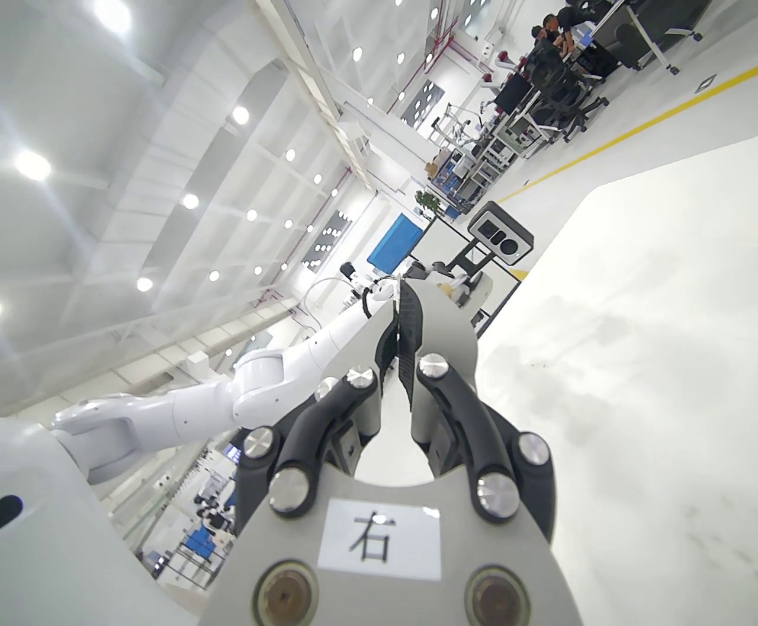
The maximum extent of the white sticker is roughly 2.2 centimeters.
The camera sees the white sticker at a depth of 5.1 centimeters.
